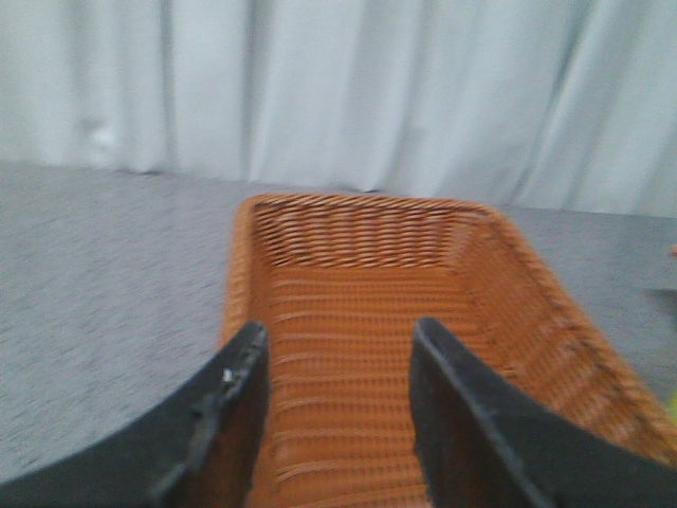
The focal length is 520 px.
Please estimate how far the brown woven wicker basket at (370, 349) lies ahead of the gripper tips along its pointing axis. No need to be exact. 23 centimetres
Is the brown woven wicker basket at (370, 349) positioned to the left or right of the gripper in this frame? right
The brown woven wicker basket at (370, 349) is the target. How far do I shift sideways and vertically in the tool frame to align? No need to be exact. 3 centimetres right / 14 centimetres down
